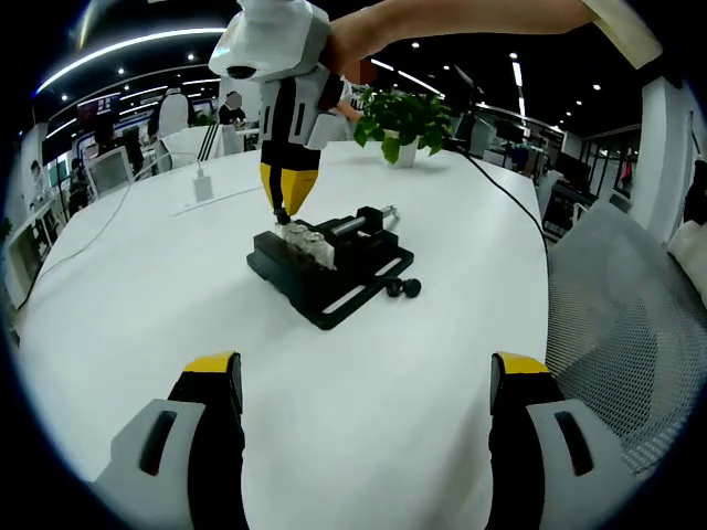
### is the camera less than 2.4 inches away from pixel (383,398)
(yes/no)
No

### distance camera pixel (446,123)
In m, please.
0.666

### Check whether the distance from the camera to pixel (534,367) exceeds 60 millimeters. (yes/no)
Yes

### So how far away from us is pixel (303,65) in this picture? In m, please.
0.118

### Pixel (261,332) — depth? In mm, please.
171

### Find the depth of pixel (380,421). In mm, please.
121

